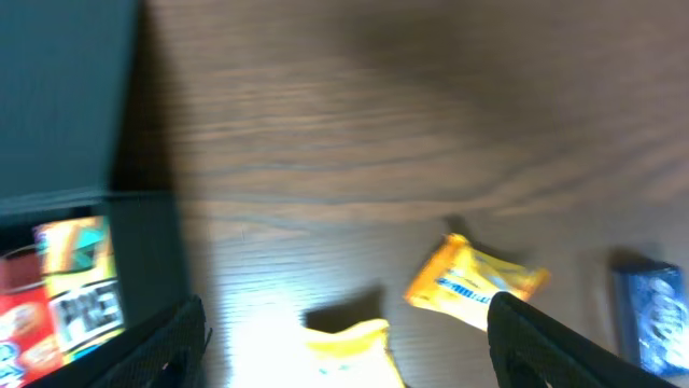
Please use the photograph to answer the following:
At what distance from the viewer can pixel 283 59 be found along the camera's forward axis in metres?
0.260

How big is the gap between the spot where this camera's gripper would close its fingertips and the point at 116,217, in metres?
0.160

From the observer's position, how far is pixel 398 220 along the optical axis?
0.265m

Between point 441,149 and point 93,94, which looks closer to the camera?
point 93,94

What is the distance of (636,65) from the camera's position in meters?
0.262

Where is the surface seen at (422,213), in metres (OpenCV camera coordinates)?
(0.061, 0.016, 0.265)

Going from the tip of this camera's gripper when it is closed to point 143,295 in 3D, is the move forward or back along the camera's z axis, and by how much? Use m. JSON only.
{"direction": "forward", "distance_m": 0.111}

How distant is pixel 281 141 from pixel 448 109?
0.419 feet

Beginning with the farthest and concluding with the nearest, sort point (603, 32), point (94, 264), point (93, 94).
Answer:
point (603, 32) > point (94, 264) > point (93, 94)

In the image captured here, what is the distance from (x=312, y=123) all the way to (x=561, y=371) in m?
0.226

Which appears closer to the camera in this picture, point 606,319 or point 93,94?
point 93,94

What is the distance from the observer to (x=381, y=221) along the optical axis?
265mm

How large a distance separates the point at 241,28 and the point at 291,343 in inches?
9.46

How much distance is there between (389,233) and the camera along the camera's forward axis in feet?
0.869

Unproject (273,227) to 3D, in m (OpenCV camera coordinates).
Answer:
(-0.051, 0.027, 0.264)

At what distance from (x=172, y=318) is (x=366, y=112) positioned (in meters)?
0.211

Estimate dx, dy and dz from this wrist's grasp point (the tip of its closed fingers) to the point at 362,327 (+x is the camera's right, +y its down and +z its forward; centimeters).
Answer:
(1.5, 5.8, 14.7)

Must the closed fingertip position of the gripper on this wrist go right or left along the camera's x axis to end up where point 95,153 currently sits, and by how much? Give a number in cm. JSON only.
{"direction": "left", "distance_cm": 13.5}

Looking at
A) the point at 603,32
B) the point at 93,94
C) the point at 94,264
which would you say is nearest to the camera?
the point at 93,94

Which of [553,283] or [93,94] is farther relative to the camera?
[553,283]

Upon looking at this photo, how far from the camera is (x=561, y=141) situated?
264 mm

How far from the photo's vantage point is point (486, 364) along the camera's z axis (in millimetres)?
269

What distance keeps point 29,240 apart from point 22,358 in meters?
0.074

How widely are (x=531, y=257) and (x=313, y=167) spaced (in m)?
0.180

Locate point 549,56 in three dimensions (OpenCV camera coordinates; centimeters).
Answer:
(15.7, -10.2, 26.2)

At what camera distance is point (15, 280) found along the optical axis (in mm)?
223

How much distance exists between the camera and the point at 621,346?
267 mm
